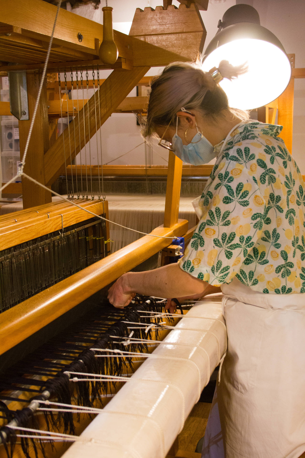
[request] Confirm or deny: the wooden post at (35, 144) is wider than 0.21 meters.
A. Yes
B. No
[reply] B. No
[request] Which sits in front relative to the camera, the wooden post at (35, 144) or the blue surgical mask?
A. the wooden post
B. the blue surgical mask
[reply] B. the blue surgical mask
[request] How far into the scene is the eyeglasses, counting from the camera?
A. 0.94 meters
B. 1.94 meters
C. 0.45 meters
D. 0.22 meters
[reply] B. 1.94 meters
